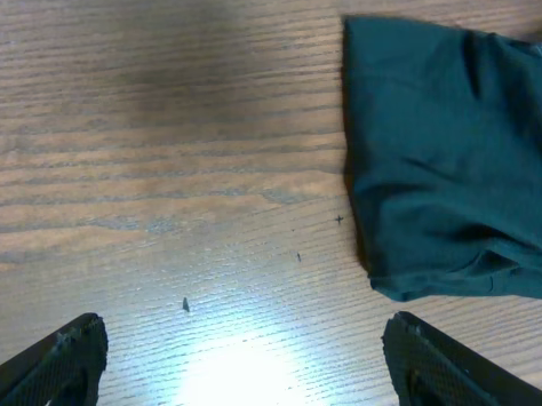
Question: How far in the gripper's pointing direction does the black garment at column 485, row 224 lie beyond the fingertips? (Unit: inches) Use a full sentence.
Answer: The black garment at column 485, row 224 lies ahead of the gripper tips, along the gripper axis, by 6 inches.

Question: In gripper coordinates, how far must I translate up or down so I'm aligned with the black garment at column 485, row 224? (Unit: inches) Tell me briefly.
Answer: It's 2 inches down.

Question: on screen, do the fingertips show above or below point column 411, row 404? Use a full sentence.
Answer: The fingertips appear above point column 411, row 404 in the 2D image.

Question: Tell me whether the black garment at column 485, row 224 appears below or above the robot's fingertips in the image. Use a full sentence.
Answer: In the image, the black garment at column 485, row 224 is above the robot's fingertips.

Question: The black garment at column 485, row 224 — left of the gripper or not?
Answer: no

